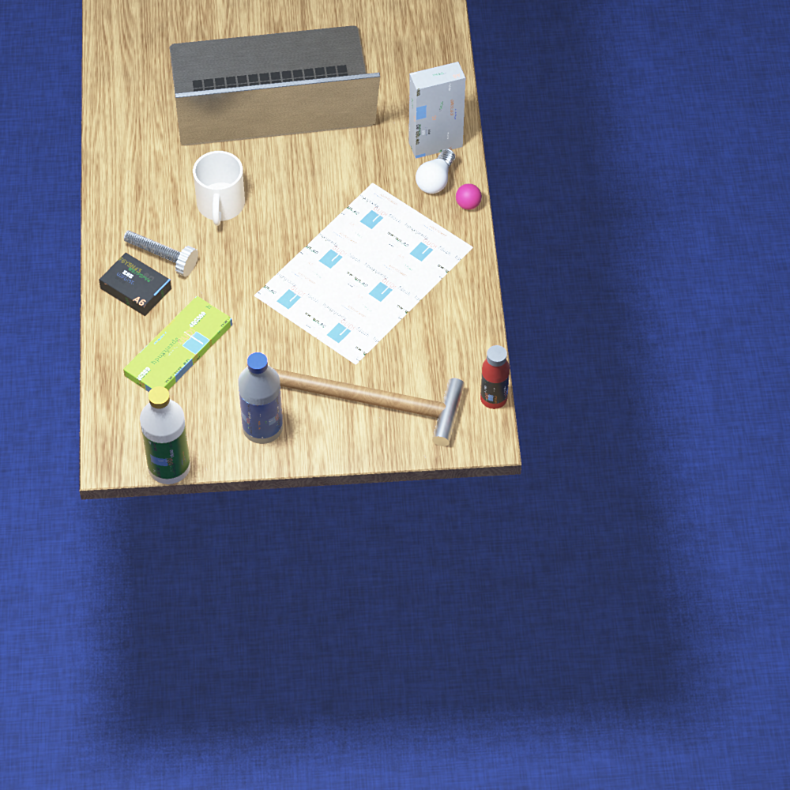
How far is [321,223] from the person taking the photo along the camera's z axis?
3.769 metres

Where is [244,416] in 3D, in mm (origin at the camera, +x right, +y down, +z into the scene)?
(-227, 33, 3491)

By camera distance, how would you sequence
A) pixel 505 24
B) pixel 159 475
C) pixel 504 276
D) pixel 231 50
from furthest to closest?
pixel 505 24 > pixel 504 276 > pixel 231 50 > pixel 159 475

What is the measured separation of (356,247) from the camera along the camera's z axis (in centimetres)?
374.2

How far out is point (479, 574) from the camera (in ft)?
14.232

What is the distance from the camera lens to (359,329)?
3.653 meters

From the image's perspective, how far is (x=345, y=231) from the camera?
12.339ft

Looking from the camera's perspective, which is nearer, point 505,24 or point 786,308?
point 786,308

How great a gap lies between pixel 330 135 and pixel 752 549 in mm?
1179

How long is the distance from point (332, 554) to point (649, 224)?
1.018 meters

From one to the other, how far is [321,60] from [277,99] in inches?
10.13

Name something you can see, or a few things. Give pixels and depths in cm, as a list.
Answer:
- box (135, 284): 366.7 cm

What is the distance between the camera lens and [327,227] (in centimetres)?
376.5

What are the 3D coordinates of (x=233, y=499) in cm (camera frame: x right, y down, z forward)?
(-30.9, 20.0, 442.7)

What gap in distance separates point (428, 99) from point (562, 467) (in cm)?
99.8

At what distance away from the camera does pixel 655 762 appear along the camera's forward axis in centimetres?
412.6

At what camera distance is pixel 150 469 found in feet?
11.417

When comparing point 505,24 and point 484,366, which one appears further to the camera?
point 505,24
